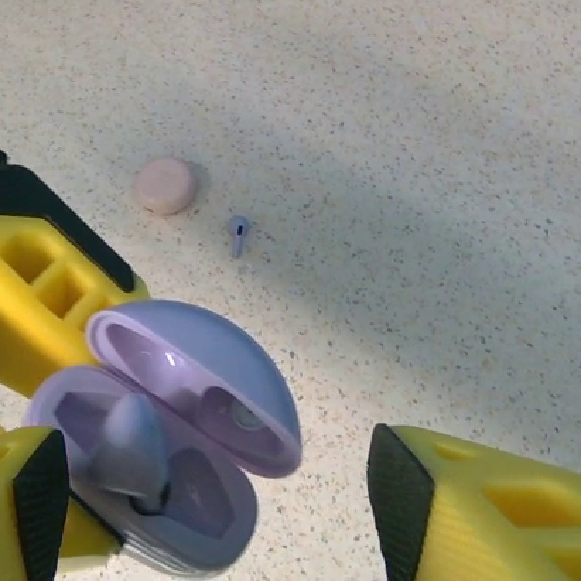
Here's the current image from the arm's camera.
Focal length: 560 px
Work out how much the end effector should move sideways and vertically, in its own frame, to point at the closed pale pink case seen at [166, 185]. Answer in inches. 1.5 inches to the left, 3.0 inches down
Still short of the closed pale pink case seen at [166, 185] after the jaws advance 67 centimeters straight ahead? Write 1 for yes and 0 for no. 0
